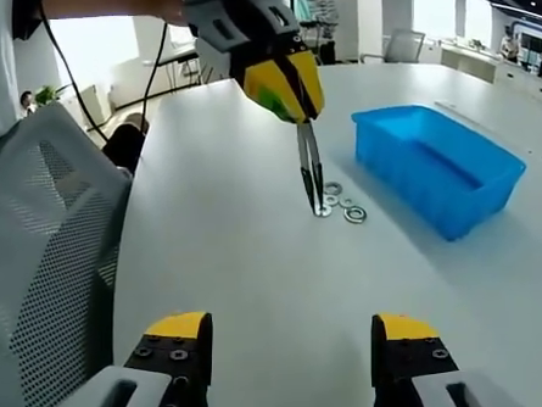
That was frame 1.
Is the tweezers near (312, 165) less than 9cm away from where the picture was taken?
no

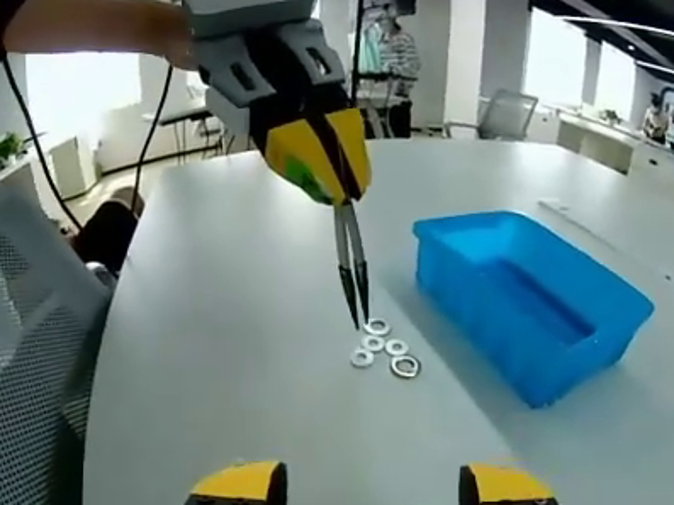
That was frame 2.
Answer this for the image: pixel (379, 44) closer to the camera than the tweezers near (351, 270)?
no

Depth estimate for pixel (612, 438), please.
14.6cm, roughly.

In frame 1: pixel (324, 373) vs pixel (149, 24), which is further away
pixel (149, 24)

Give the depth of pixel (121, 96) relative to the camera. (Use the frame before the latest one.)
It's 368.8cm away.

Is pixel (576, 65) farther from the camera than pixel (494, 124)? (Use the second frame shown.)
yes

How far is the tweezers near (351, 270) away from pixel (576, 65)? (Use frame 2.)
About 590.2cm.

